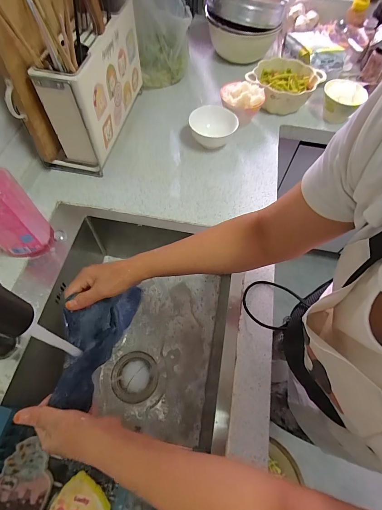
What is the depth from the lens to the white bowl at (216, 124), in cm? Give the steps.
Opposite edges: (188, 124), (239, 124)
True size parallel to the image plane ≈ 13.7 cm
Size in the image = 239 - 188 = 51 px
Focal length ≈ 280 px
Depth = focal length * true size / size in the image = 280 * 13.7 / 51 = 75.2 cm
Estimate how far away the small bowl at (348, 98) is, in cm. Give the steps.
Opposite edges: (340, 78), (340, 124)
True size parallel to the image plane ≈ 13.6 cm
Size in the image = 124 - 78 = 46 px
Depth = focal length * true size / size in the image = 280 * 13.6 / 46 = 82.8 cm
